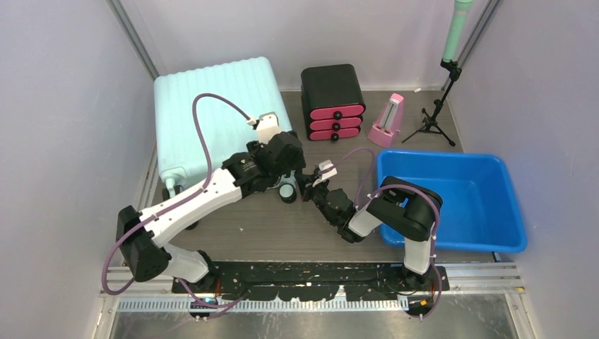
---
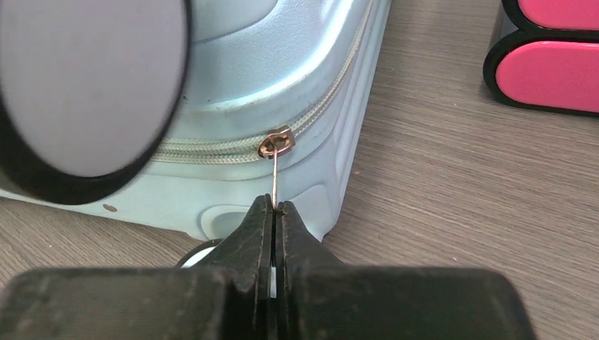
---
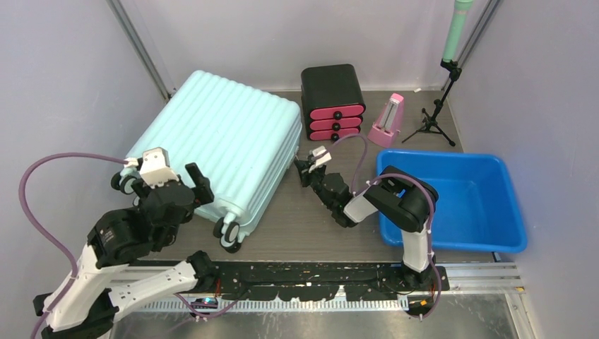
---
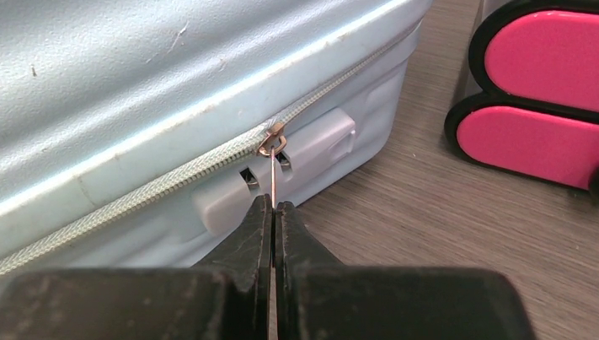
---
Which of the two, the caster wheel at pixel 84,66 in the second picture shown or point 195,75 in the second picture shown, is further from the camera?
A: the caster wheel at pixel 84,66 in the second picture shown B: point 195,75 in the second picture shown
B
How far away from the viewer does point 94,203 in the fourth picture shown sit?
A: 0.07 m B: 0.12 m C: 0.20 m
B
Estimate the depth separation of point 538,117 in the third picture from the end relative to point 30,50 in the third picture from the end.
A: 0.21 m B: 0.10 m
A
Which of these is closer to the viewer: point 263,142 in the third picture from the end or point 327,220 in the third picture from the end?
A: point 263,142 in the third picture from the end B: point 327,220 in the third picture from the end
A
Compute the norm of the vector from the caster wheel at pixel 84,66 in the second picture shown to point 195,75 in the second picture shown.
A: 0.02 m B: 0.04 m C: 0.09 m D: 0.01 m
B
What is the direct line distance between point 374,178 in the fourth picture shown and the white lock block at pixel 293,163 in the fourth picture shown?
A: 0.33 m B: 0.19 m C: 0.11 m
C
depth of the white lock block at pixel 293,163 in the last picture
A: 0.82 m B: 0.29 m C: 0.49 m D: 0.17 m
D
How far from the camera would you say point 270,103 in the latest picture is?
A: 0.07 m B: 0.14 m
B
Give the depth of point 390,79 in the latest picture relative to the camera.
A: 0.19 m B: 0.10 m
A
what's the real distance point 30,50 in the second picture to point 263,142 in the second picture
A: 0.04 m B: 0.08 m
B
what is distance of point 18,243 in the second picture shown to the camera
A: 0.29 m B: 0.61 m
A
